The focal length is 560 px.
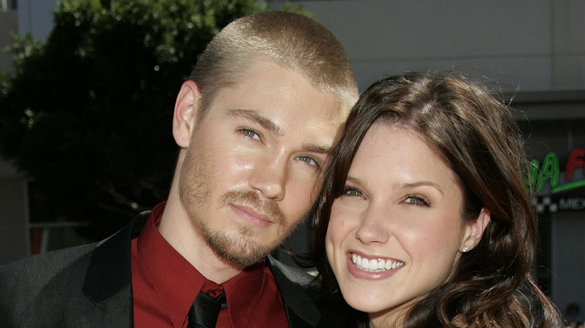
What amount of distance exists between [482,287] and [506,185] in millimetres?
426

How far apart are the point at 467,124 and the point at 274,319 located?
1.11 metres

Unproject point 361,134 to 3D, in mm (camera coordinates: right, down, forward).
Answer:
(274, -118, 2244)

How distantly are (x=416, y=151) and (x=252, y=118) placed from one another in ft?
2.09

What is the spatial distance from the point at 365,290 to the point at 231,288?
0.52 metres

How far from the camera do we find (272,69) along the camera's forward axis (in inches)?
89.4

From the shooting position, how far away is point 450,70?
2.51m

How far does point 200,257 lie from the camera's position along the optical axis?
7.36ft

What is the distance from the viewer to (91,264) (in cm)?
204

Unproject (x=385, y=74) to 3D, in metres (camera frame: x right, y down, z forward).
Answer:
(0.43, -0.41, 2.58)

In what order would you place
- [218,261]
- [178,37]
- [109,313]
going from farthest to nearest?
1. [178,37]
2. [218,261]
3. [109,313]

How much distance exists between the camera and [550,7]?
366 inches

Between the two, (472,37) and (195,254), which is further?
(472,37)

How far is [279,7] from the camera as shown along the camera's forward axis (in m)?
9.30

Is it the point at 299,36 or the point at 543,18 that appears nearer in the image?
the point at 299,36

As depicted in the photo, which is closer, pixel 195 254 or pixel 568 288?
pixel 195 254

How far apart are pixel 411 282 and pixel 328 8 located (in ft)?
26.3

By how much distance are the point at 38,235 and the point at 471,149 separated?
9.97 metres

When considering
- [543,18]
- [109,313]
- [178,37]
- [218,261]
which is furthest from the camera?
[543,18]

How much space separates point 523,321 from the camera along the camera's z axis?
2156 mm

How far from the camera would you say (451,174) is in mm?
2139

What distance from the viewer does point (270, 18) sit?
249 centimetres

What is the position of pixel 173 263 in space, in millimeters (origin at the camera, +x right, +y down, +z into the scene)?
(-457, 385, 2160)
